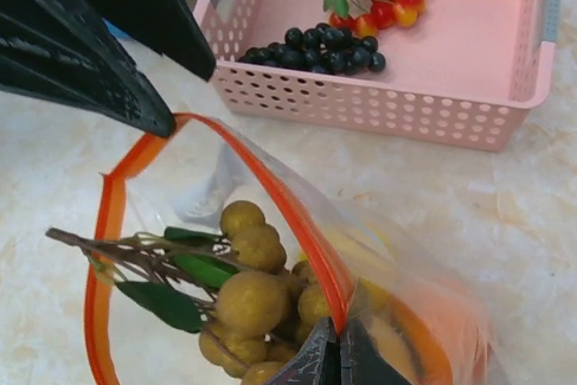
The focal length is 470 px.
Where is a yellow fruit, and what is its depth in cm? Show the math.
Position in the image: (242, 215)
Edges: (221, 225), (259, 208)
Size in pixels = √((259 - 221)² + (225 - 208)²) = 42 px
Real size ≈ 1.8 cm
Depth = focal length · real size / size in pixels = 470 · 1.8 / 42 = 20.1 cm
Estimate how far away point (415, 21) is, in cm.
47.0
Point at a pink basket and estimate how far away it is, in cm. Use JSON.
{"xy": [466, 75], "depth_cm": 45.0}
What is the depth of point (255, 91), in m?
0.406
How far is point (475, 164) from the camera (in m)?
0.426
